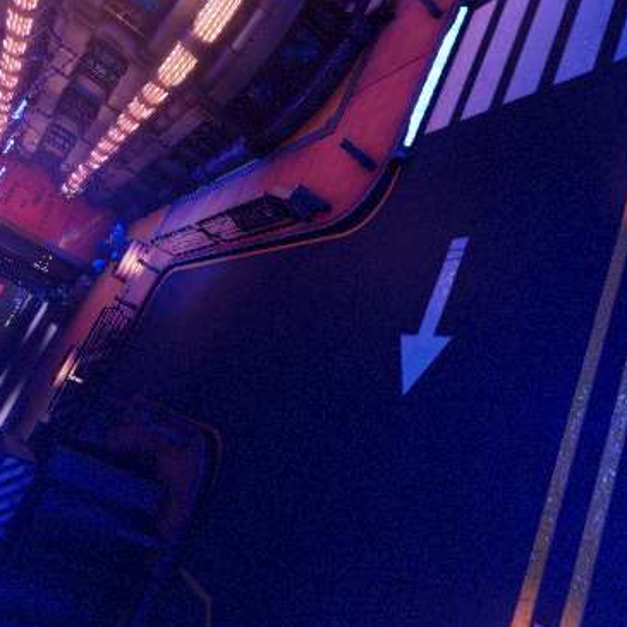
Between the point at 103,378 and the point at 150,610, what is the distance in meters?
12.7

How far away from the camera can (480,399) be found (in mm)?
7767

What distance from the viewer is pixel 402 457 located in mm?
8321

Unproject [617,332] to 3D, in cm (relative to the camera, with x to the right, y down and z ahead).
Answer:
(356, 20, 673)

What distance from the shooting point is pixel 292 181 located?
16.6 m

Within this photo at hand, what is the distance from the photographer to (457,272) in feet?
30.6

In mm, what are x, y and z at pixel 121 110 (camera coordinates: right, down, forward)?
(-7806, -8226, 21378)

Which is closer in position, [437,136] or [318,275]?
[437,136]

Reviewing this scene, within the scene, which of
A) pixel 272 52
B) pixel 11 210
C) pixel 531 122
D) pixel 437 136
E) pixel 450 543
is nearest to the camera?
pixel 450 543

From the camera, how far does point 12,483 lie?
463 inches

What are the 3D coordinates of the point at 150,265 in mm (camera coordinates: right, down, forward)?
(-7143, -2143, 23423)

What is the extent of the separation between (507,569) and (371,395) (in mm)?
3609

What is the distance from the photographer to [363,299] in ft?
36.3

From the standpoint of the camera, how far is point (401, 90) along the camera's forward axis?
13.9 metres

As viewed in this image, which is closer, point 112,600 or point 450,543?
point 450,543

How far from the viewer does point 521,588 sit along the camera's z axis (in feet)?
20.3

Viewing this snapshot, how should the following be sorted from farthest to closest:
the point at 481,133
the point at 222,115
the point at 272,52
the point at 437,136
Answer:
the point at 222,115 > the point at 272,52 > the point at 437,136 > the point at 481,133

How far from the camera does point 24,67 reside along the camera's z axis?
2092 centimetres

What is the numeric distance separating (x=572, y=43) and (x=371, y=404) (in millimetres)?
7334

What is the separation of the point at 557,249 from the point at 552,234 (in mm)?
323

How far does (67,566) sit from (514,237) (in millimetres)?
10991

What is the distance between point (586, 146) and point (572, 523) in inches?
215

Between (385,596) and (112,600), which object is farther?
(112,600)
